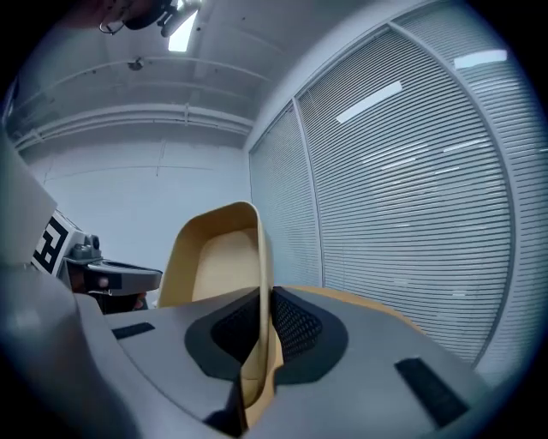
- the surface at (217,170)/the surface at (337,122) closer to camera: the surface at (337,122)
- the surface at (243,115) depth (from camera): 1.5 m
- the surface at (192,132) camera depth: 1.4 m
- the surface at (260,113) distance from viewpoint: 1.4 m
